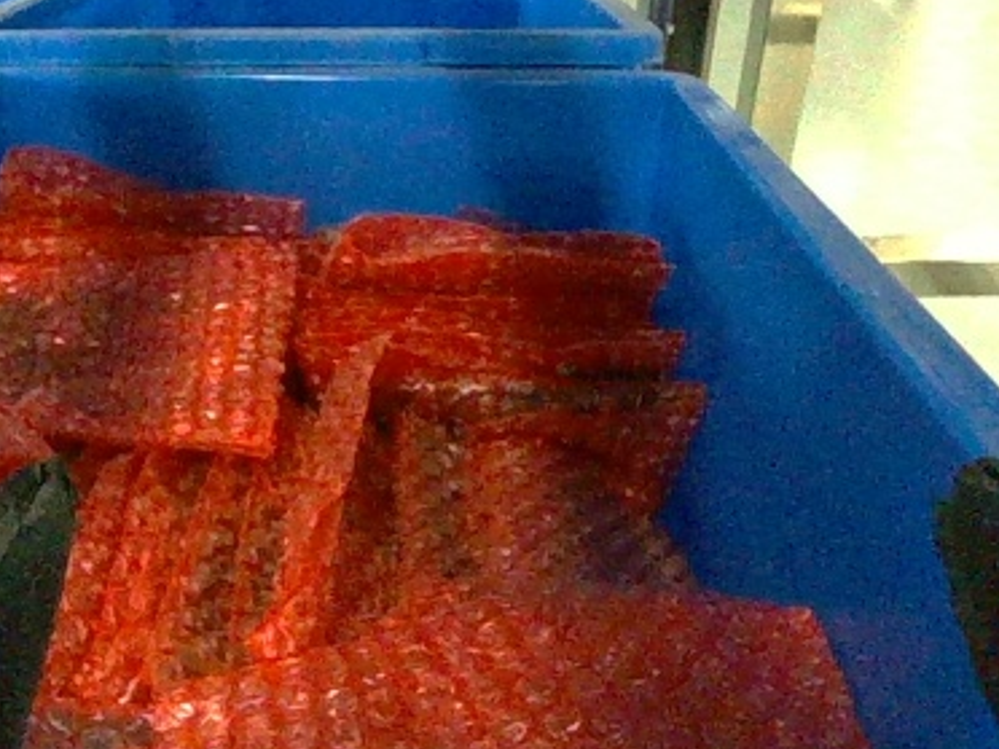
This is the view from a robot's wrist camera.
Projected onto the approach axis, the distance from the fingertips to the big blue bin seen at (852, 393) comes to 14 cm.
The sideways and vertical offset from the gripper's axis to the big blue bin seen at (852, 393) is 10 cm to the right and 10 cm down.
